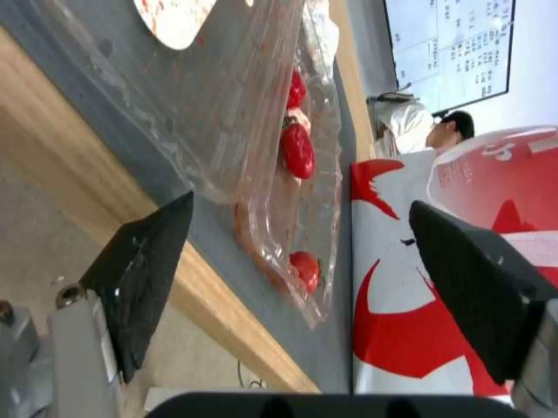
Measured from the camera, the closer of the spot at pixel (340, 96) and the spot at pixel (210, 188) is the spot at pixel (210, 188).
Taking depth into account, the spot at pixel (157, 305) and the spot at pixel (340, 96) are 43.7 cm apart.
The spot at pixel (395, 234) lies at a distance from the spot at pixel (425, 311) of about 8.0 cm.
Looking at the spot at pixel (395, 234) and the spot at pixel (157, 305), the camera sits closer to the spot at pixel (157, 305).
